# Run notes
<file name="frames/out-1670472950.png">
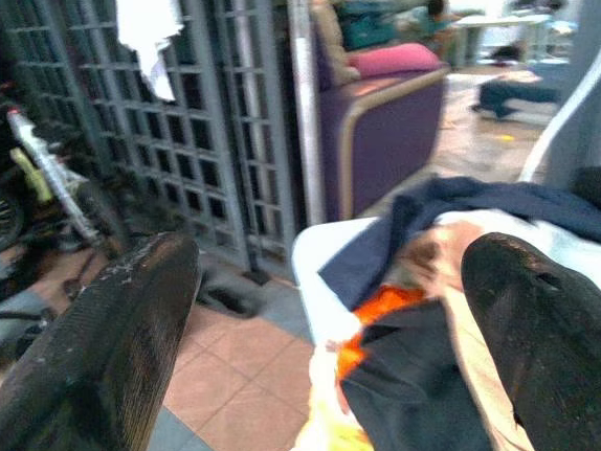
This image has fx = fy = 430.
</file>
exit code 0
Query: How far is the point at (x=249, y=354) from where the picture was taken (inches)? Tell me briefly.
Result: Roughly 44.5 inches from the viewpoint.
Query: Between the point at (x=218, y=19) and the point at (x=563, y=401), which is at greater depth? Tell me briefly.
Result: The point at (x=218, y=19) lies farther out.
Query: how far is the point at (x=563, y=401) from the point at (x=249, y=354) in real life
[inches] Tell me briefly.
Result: Around 44.1 inches.
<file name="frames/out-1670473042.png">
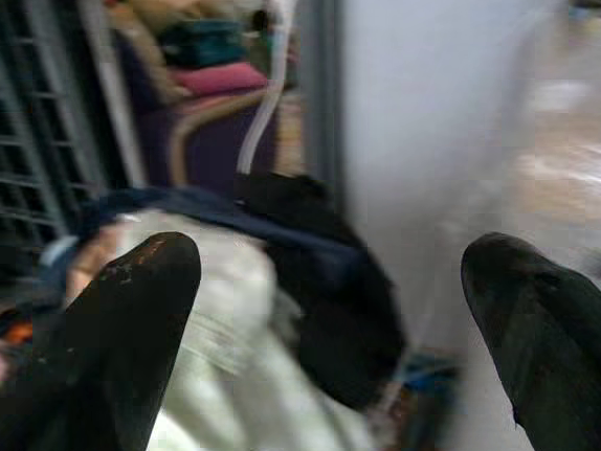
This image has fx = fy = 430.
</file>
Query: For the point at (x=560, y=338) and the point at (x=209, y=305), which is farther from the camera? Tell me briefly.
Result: The point at (x=209, y=305) is more distant.
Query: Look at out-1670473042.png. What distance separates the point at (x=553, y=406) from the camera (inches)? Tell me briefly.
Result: Maybe 2.7 inches.
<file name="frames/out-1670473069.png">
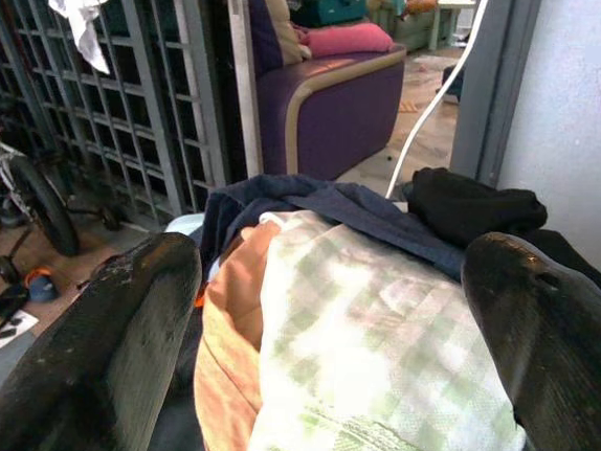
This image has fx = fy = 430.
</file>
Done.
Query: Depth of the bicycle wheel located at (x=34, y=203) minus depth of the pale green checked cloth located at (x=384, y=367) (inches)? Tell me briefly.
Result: 43.9 inches, approximately.
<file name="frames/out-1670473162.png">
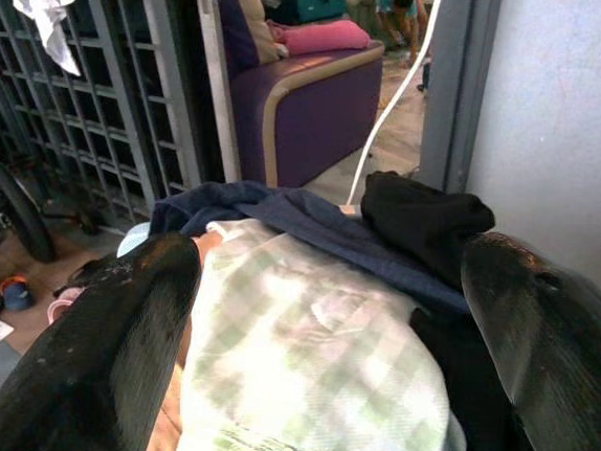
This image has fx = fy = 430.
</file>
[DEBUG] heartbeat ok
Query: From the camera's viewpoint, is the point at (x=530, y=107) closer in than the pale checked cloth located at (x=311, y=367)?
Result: no
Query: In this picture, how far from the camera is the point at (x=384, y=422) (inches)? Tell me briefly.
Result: Depth: 7.0 inches.
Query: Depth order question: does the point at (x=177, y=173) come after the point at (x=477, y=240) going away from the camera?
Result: yes
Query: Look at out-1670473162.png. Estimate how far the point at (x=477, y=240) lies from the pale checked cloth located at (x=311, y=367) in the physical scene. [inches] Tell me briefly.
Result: Somewhere around 4.9 inches.
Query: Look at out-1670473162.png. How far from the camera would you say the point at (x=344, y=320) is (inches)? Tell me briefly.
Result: Roughly 8.7 inches from the viewpoint.
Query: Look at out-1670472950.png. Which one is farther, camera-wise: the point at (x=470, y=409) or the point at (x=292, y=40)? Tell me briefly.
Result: The point at (x=292, y=40), it's more distant.
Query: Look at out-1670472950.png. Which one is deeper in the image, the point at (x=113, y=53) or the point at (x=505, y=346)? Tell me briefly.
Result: The point at (x=113, y=53) is more distant.
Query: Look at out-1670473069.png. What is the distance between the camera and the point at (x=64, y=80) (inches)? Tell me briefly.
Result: Somewhere near 54.8 inches.
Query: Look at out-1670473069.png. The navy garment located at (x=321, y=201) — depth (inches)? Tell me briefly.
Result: I'd estimate 13.2 inches.
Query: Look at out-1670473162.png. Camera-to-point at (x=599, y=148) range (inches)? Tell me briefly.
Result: Roughly 24.7 inches from the viewpoint.
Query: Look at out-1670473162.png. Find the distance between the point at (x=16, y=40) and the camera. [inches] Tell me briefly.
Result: 50.9 inches or so.
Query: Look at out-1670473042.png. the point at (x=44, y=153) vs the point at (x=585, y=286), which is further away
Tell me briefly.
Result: The farther one is the point at (x=44, y=153).
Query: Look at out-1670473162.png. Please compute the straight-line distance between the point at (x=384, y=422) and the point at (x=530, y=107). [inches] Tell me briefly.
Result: Around 24.9 inches, point to point.
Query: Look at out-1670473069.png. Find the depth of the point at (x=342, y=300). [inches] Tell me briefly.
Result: Roughly 9.4 inches.
